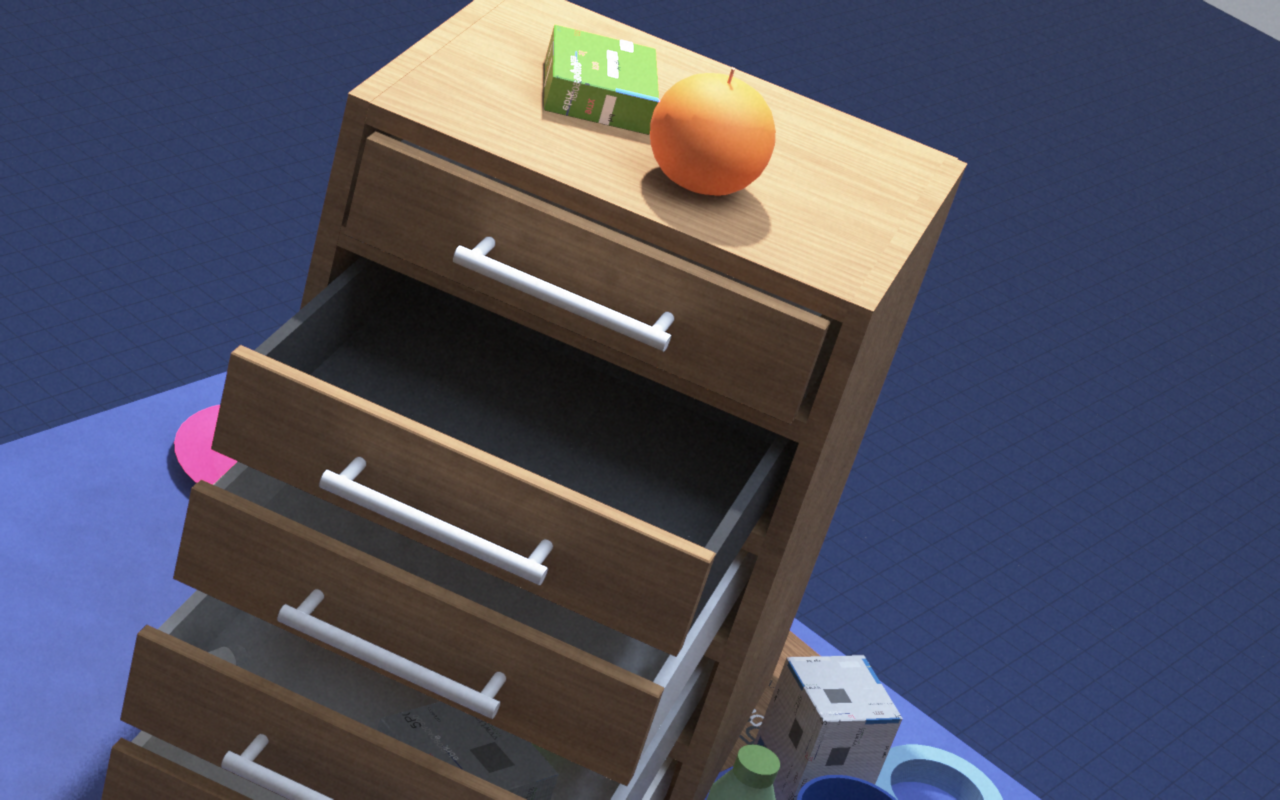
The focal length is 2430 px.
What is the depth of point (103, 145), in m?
4.177
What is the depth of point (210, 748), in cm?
153.4
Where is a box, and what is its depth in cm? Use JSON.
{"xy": [827, 722], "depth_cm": 172.2}
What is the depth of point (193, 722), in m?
1.529
